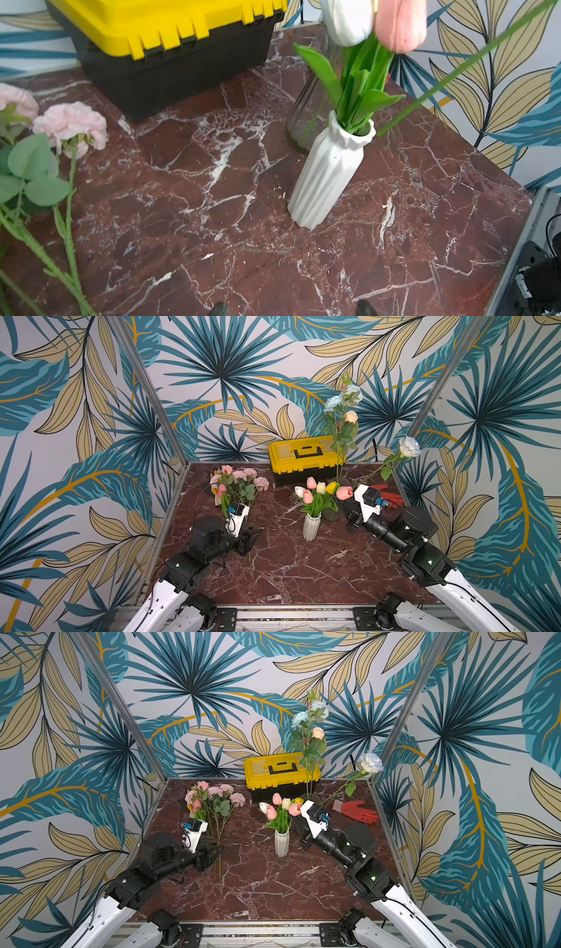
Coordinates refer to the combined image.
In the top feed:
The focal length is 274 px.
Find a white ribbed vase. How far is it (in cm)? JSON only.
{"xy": [324, 175], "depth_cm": 32.2}
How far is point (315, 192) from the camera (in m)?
0.35
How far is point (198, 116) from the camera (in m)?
0.49
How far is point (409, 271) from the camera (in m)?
0.42
